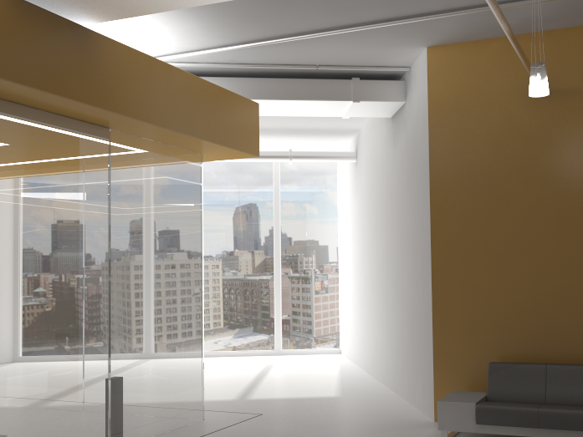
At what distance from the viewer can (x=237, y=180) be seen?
662 inches

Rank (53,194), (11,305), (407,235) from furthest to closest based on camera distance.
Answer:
(407,235) > (53,194) > (11,305)

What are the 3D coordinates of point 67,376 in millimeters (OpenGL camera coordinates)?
(-2104, -1488, -7035)

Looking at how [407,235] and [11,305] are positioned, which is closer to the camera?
[11,305]

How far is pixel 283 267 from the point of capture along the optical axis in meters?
16.7

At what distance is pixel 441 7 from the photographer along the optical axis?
25.3 ft

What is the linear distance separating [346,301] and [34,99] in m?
10.2

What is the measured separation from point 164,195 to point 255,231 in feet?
27.1

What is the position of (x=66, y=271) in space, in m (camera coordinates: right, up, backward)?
(-2.12, -0.50, -7.10)

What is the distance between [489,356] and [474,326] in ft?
1.25

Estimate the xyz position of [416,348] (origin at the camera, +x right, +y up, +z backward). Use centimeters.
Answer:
(162, -169, -954)

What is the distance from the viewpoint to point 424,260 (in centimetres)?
910

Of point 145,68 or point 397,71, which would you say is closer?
point 145,68

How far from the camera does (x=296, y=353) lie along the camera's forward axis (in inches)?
652

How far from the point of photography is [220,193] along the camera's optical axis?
16.8 meters

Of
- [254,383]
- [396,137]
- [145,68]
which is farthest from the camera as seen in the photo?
[254,383]

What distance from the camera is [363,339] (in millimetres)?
13627

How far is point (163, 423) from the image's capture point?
27.3 ft

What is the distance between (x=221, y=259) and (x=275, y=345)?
2279 mm

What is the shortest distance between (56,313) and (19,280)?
54 cm

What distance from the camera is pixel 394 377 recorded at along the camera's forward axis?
1089 cm

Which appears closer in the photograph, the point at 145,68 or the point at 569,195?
the point at 145,68

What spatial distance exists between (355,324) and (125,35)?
7.90 metres
